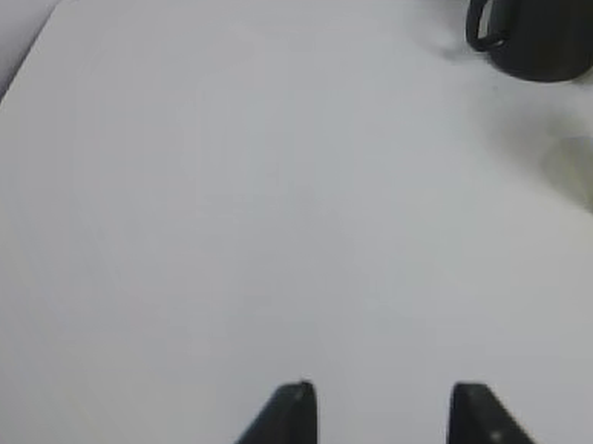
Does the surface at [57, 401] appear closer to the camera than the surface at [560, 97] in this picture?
yes
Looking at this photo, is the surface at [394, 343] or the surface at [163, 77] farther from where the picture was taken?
Looking at the surface at [394, 343] and the surface at [163, 77], the one further back is the surface at [163, 77].
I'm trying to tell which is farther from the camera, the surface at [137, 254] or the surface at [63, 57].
Between the surface at [63, 57] and the surface at [137, 254], the one that lies farther from the camera is the surface at [63, 57].
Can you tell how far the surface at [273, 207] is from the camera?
The surface at [273, 207] has a depth from the camera of 50.0cm.
